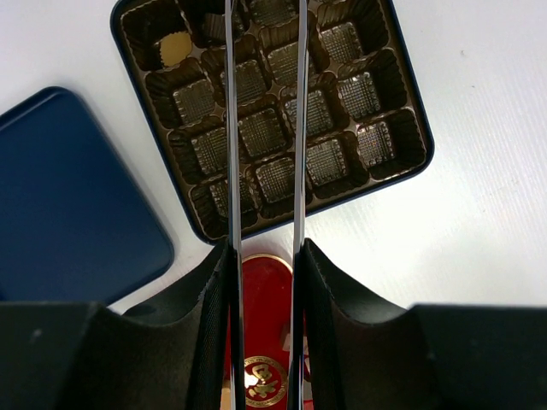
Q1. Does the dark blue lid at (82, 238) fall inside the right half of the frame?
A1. no

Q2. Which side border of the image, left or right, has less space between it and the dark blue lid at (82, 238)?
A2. left

